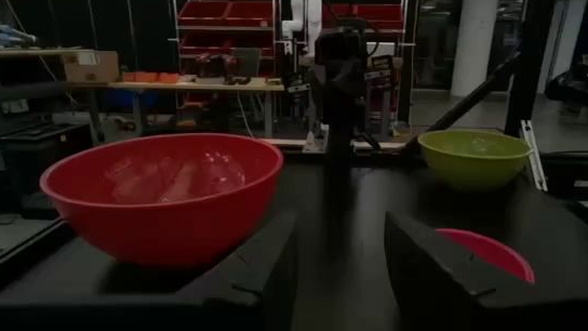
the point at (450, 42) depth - 459.1 cm
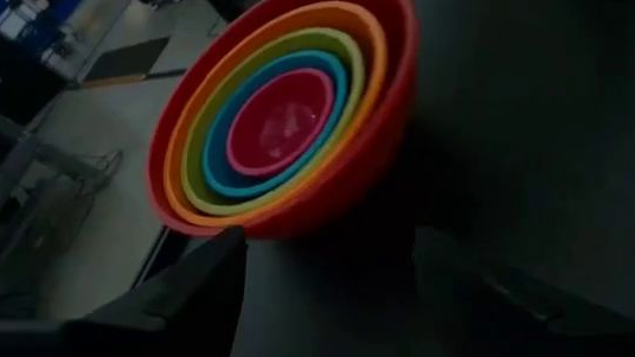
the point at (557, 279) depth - 23.5 cm
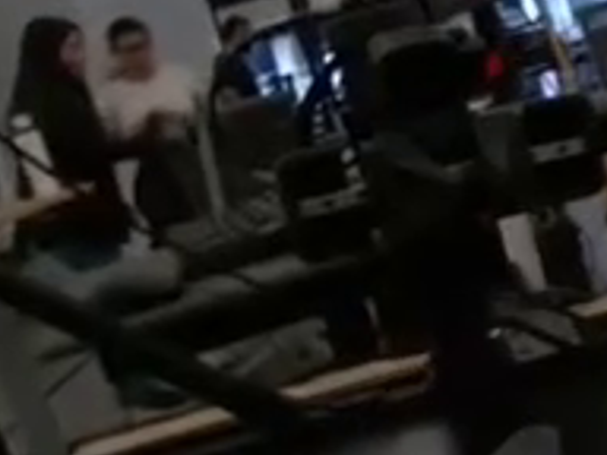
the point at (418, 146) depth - 61.0 cm
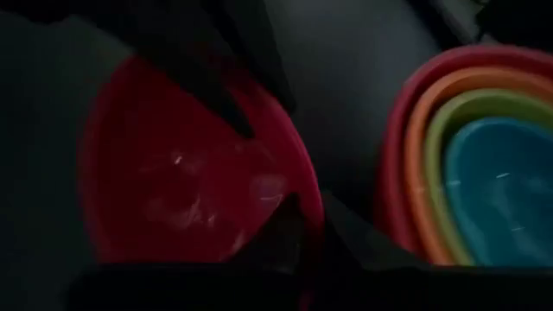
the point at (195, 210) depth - 13.5 cm
